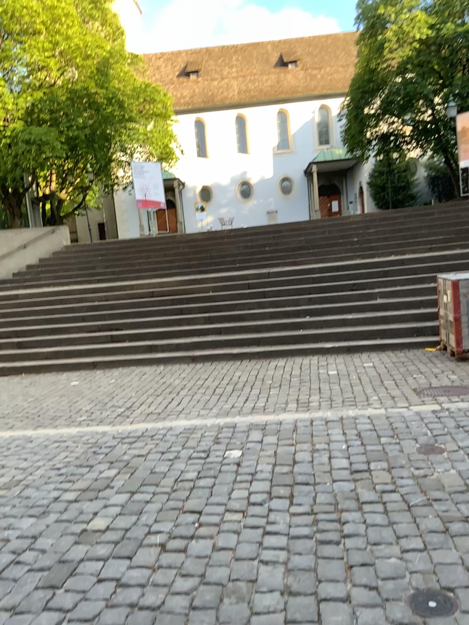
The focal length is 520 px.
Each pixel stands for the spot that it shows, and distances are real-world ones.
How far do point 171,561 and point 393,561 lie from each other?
101 centimetres

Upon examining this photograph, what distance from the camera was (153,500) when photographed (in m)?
3.19

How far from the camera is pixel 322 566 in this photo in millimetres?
2289

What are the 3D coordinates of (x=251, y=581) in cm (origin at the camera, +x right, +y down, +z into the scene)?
(8, 118, 221)

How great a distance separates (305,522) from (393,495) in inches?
23.3

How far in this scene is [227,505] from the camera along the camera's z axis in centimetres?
302

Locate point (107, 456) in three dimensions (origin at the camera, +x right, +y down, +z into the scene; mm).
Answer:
(-1013, 1214, 4172)

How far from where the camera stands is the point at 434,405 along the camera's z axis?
4660 mm

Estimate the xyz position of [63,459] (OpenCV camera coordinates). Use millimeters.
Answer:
(-1375, 1241, 4199)

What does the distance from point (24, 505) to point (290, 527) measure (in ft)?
5.73

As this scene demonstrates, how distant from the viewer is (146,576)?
7.70ft

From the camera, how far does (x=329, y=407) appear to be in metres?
4.91

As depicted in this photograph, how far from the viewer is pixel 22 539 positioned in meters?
2.83

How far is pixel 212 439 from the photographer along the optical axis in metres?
4.38

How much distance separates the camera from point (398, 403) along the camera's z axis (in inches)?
190
